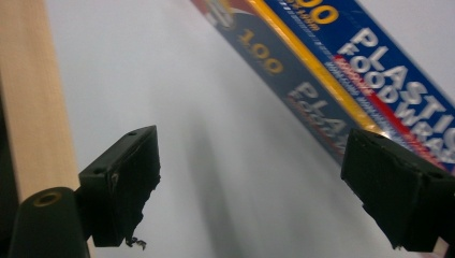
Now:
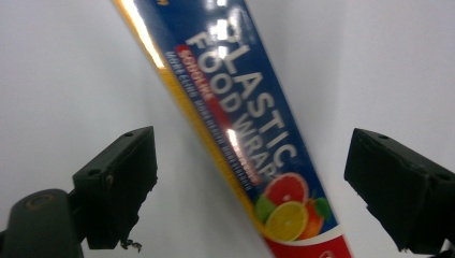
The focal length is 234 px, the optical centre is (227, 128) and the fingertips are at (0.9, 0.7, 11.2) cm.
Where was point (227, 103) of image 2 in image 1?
[384, 96]
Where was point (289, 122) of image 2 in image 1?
[447, 105]
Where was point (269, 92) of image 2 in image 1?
[418, 81]
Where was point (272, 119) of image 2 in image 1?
[429, 105]
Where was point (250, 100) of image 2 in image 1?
[404, 90]
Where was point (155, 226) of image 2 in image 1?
out of view
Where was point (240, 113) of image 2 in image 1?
[397, 102]
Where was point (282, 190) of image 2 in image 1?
out of view
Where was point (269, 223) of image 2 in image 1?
out of view
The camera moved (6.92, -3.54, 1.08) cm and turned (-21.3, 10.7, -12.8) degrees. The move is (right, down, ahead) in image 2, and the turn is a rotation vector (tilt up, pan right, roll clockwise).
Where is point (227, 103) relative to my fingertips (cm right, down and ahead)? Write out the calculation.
In image 1: (384, 96)
Lens distortion: small
Without the rotation = (384, 96) rotated by (21.3, -10.7, 12.8) degrees = (351, 40)
Parallax in x = 351 − 227 = 124 px
Pixels from centre = 351 − 227 = 124 px
Depth = (focal length × move right − pixels from centre × move ahead) / parallax = (234 × 6.92 − 124 × 1.08) / 124 = (1619.28 − 133.92) / 124 = 1485.36 / 124 = 12.0 cm
Right of the camera = (x − centre x) × depth / focal length = (227 − 227) × 12.0 / 234 = 0.0 cm
Down from the camera = (y − centre y) × depth / focal length = (103 − 128) × 12.0 / 234 = -1.3 cm
From the fingertips = (right, down, depth) − fingertips = (0.0, -1.3, 12.0) − (0.9, 0.7, 11.2) = (-0.9, -2.0, 0.8) cm
Would the fingertips close on that exact spot? maybe
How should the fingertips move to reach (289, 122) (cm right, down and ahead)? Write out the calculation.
In image 1: (447, 105)
Lens distortion: small
Without the rotation = (447, 105) rotated by (21.3, -10.7, 12.8) degrees = (396, 64)
Parallax in x = 396 − 289 = 107 px
Pixels from centre = 396 − 227 = 169 px
Depth = (focal length × move right − pixels from centre × move ahead) / parallax = (234 × 6.92 − 169 × 1.08) / 107 = (1619.28 − 182.52) / 107 = 1436.76 / 107 = 13.4 cm
Right of the camera = (x − centre x) × depth / focal length = (289 − 227) × 13.4 / 234 = 3.6 cm
Down from the camera = (y − centre y) × depth / focal length = (122 − 128) × 13.4 / 234 = -0.3 cm
From the fingertips = (right, down, depth) − fingertips = (3.6, -0.3, 13.4) − (0.9, 0.7, 11.2) = (2.7, -1.0, 2.2) cm
Would the fingertips close on that exact spot? no
